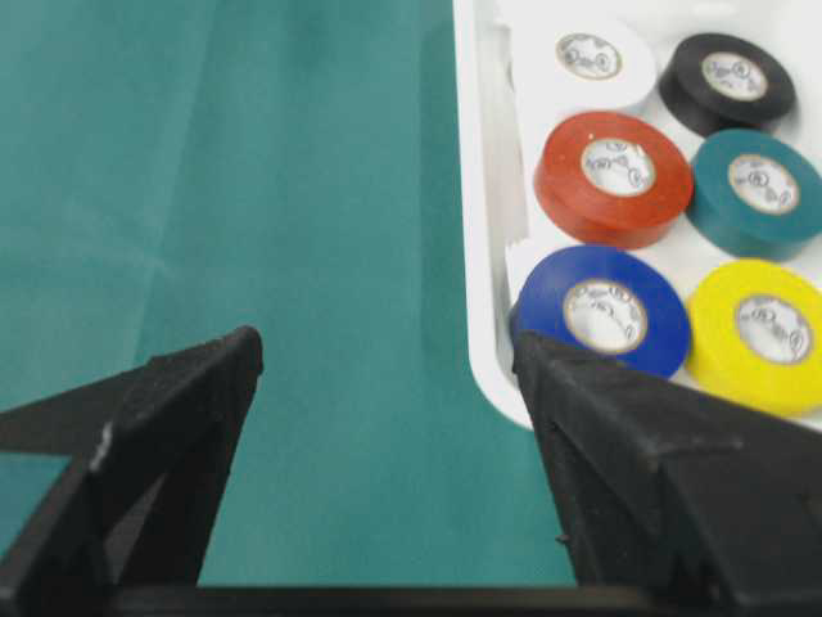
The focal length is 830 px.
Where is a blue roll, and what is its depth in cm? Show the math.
Location: (601, 311)
Endpoints: (526, 285), (688, 325)
Size in pixels = √((688 - 526)² + (325 - 285)²) = 167 px
Actual size ≈ 7.2 cm
Distance from the camera = focal length × actual size / size in pixels = 830 × 7.2 / 167 = 35.8 cm
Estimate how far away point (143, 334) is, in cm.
34.5
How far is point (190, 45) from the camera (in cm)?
43.5
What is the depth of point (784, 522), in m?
0.079
